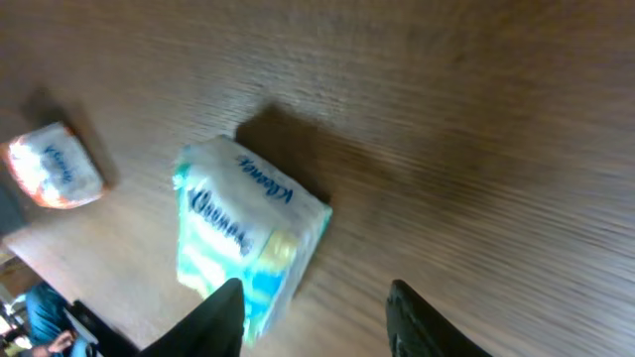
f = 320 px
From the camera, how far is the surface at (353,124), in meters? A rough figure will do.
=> 0.09 meters.
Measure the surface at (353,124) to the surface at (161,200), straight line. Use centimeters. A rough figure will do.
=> Roughly 14 centimeters in a straight line.
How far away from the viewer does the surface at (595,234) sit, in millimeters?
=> It's roughly 71 millimeters from the lens.
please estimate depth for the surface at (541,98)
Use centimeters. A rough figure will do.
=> 7 centimeters, roughly.
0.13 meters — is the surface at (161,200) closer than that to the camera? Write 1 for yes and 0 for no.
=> 0
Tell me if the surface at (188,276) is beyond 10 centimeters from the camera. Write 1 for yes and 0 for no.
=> 1
